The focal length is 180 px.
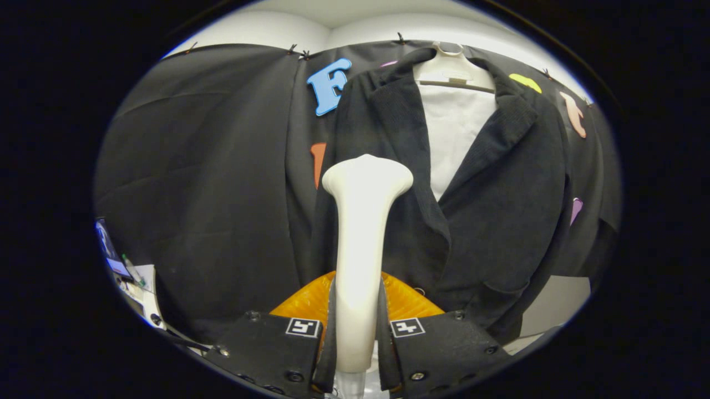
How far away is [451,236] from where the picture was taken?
204 mm

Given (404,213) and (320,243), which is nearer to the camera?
(404,213)

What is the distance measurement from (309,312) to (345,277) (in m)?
0.038

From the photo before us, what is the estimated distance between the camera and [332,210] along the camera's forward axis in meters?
0.317

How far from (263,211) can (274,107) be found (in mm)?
580

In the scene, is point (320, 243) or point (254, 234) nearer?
point (320, 243)

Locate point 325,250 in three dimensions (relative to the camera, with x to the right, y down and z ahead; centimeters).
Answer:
(-6.8, 11.1, 34.0)

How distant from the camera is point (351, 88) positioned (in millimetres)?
263

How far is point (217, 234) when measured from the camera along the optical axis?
55.8cm

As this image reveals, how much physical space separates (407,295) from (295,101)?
3.285 ft

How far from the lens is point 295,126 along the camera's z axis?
2.503 ft

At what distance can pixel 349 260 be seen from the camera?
0.382 feet

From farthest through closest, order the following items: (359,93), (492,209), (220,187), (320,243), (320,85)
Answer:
1. (320,85)
2. (220,187)
3. (320,243)
4. (359,93)
5. (492,209)

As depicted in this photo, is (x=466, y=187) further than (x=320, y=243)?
No

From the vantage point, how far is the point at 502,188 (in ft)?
0.552

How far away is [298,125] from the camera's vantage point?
758 mm

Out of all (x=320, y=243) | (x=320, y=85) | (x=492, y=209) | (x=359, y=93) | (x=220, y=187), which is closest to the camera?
(x=492, y=209)

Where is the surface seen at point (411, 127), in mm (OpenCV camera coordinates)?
(65, -109, 201)

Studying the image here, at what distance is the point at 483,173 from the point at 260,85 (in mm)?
953

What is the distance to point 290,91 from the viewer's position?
721 millimetres

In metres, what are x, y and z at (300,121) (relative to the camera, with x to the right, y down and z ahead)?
(-0.288, -0.449, 0.754)

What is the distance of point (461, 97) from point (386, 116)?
0.118 metres

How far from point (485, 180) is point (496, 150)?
0.149ft
